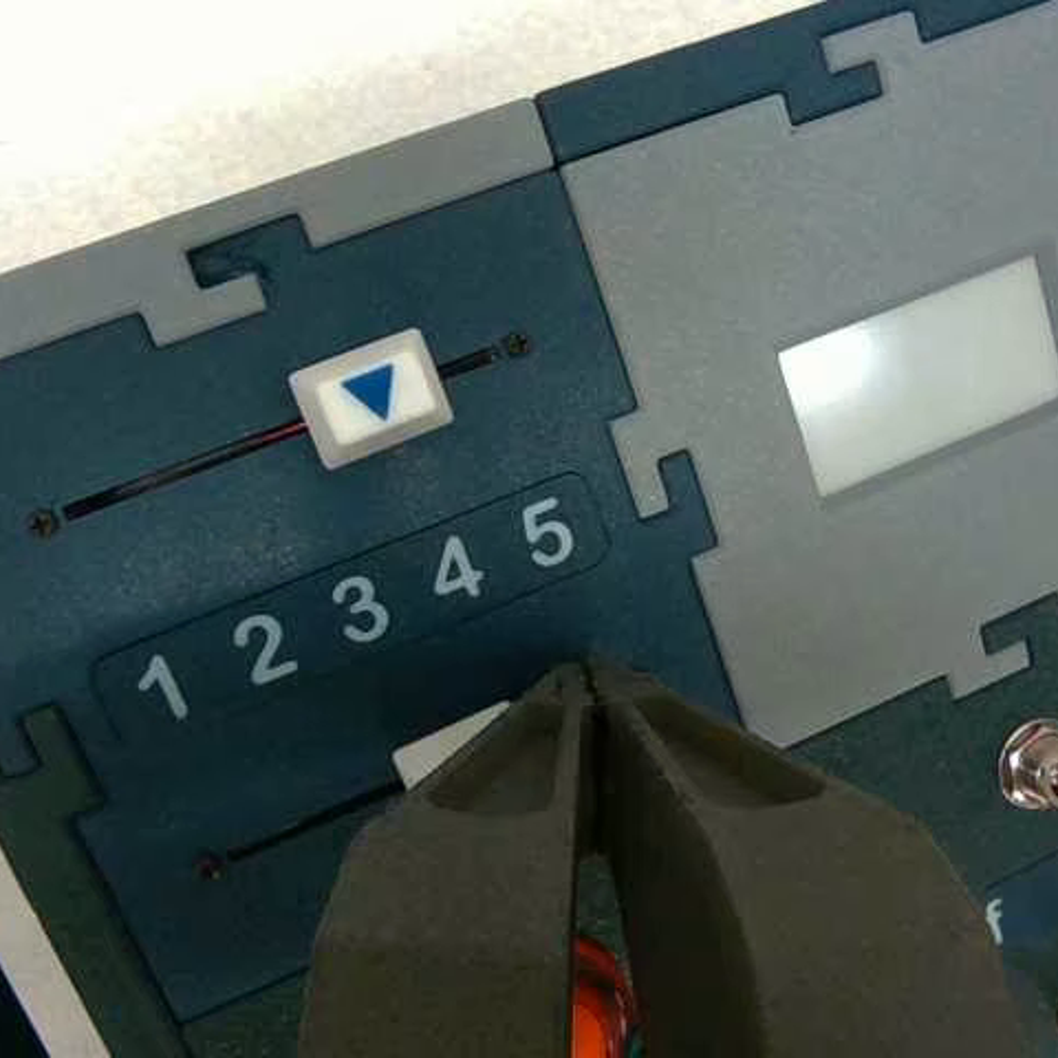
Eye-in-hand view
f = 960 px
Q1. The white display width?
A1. Around 2.5 cm.

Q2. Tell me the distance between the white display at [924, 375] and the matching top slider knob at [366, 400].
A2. Around 9.2 cm.

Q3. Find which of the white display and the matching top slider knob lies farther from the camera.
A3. The white display.

